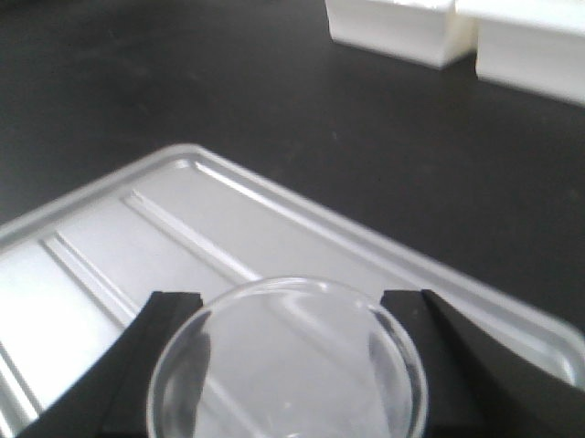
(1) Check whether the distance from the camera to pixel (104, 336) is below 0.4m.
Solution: Yep.
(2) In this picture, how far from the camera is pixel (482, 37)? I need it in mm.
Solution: 316
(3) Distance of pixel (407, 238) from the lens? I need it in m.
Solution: 0.224
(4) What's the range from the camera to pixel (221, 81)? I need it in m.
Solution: 0.403
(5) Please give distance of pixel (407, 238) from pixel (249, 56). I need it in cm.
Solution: 30.1
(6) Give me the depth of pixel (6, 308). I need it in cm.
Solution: 19.1
